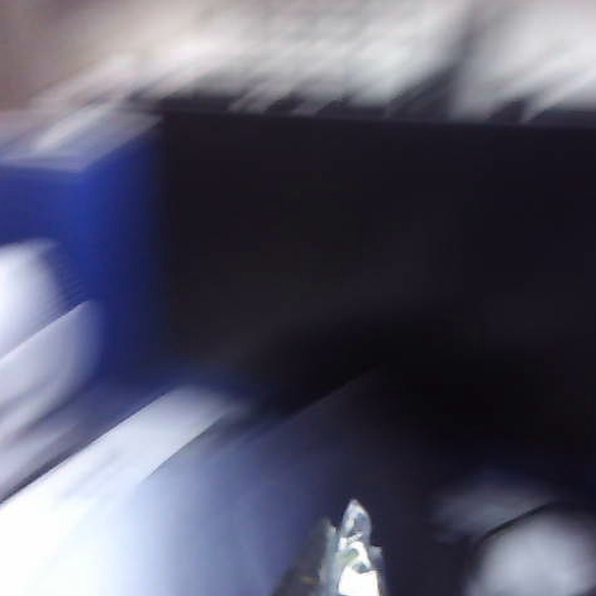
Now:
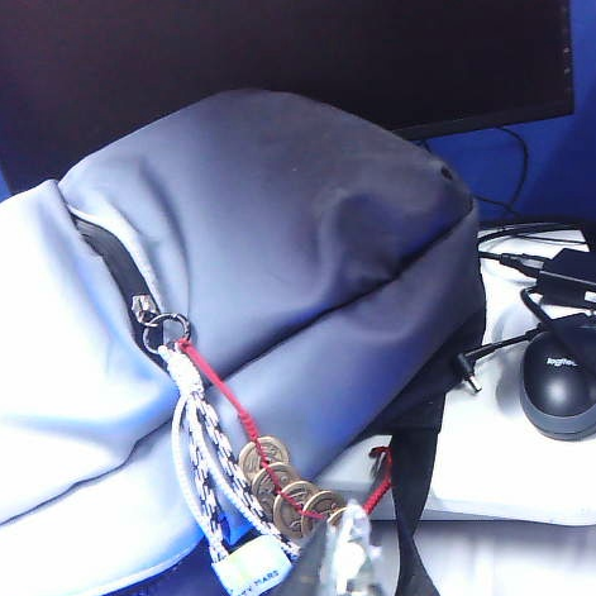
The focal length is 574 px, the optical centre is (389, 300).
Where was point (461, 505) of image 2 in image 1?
out of view
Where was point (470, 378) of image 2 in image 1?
out of view
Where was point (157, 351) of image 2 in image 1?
out of view
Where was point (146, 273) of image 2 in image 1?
out of view
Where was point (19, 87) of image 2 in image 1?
[187, 293]
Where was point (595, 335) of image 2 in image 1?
out of view
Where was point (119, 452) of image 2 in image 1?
out of view
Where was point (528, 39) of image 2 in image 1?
out of view
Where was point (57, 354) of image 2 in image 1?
out of view
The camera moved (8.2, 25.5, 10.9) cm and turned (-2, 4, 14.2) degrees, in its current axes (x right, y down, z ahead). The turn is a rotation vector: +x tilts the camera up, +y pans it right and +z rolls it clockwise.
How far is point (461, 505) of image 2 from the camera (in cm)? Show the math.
Same point in image 1: out of view, so can't triangulate
Depth ~ 30.6 cm
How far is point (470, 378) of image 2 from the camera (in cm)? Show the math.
Same point in image 1: out of view, so can't triangulate
Depth ~ 38.7 cm
